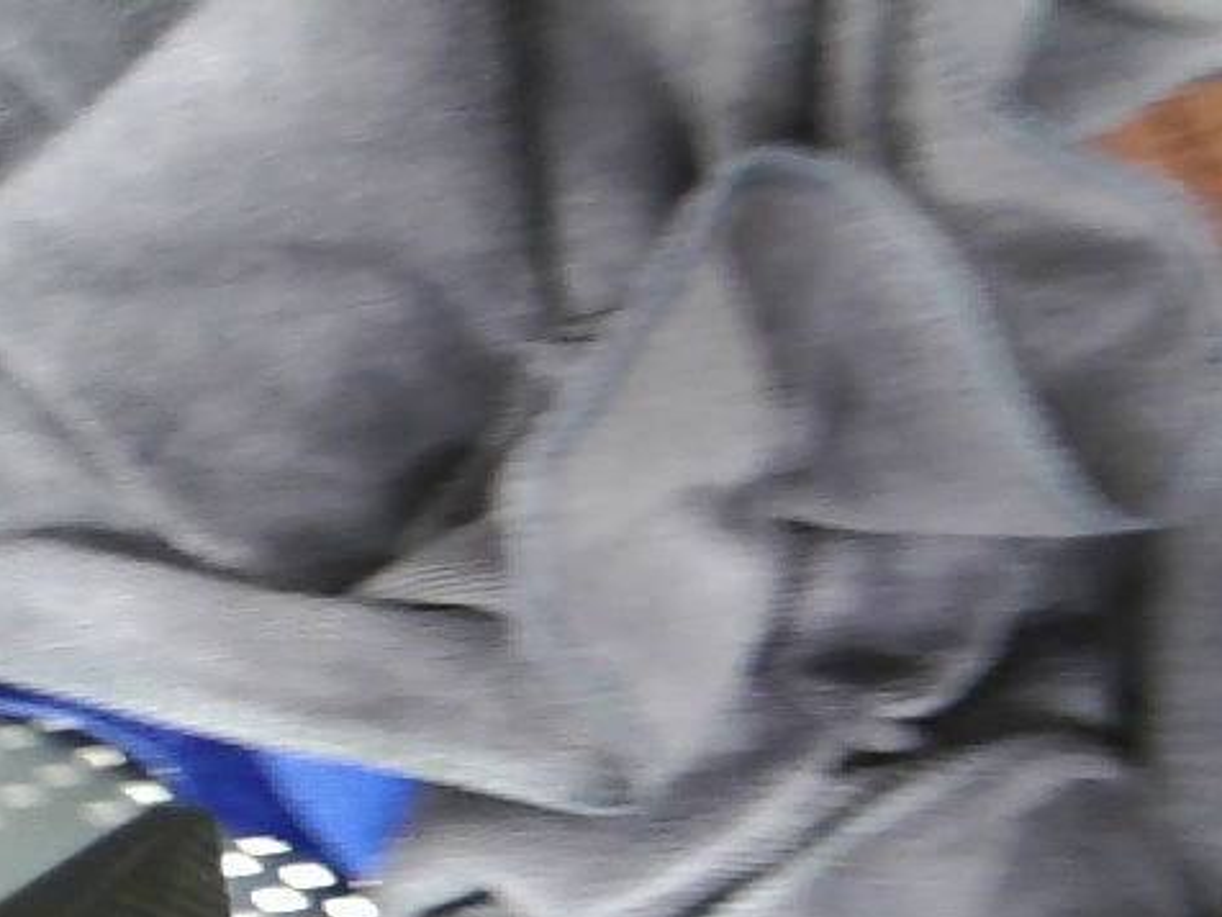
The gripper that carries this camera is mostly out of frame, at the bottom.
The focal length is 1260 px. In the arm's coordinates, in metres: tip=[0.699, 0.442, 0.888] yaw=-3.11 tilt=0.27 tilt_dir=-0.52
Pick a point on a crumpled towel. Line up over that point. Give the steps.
Crumpled towel: pixel (756, 515)
Where the gripper would land: (854, 619)
Offset right in the picture: about -0.014 m
Offset up in the picture: about 0.020 m
Picture right, in the arm's axes = (cos(yaw), sin(yaw)) = (cos(-3.11), sin(-3.11)) = (-1.000, -0.032)
Picture up, in the arm's axes = (-sin(yaw), cos(yaw)) = (0.032, -1.000)
Move = offset right * picture right + offset up * picture up = -0.014 * (-1.000, -0.032) + 0.020 * (0.032, -1.000) = (0.015, -0.020) m
Target = tip + move = (0.699, 0.442) + (0.015, -0.020) = (0.714, 0.422) m
Length of the move = sqrt(0.015^2 + (-0.020)^2) = 0.025 m
Lined up before moving (within 0.02 m)? 0.025 >= 0.02, so no
